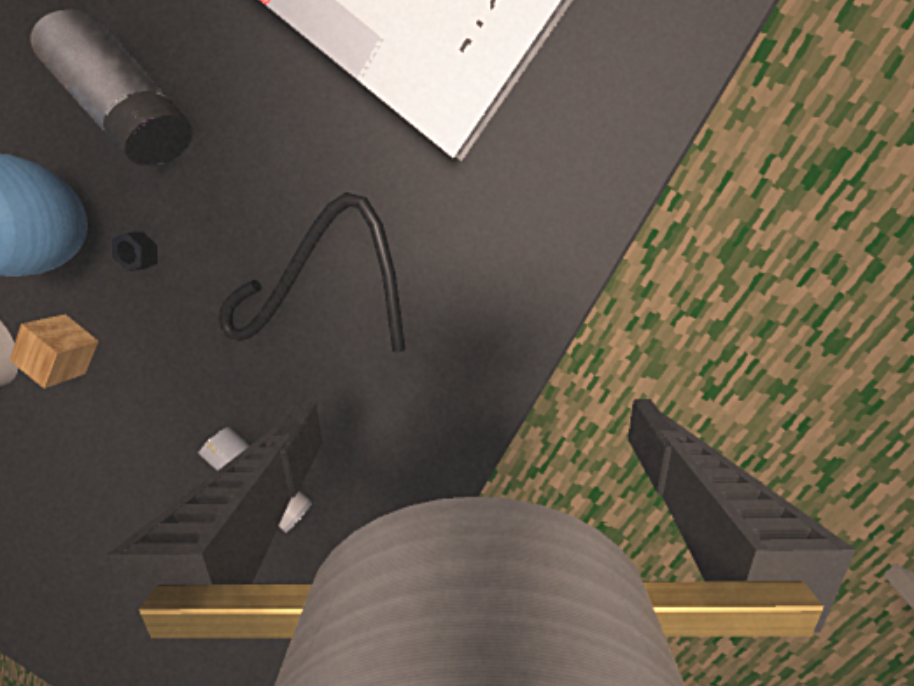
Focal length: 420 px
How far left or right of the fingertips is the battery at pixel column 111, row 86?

left: 16.2 cm

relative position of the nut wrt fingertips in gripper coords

left: 19.7 cm, up: 3.3 cm, forward: 11.6 cm

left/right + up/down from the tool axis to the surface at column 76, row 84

left: 17.8 cm, up: 11.4 cm

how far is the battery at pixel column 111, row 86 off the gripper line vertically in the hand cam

up: 11.3 cm

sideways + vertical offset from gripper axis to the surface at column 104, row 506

left: 26.8 cm, down: 15.5 cm

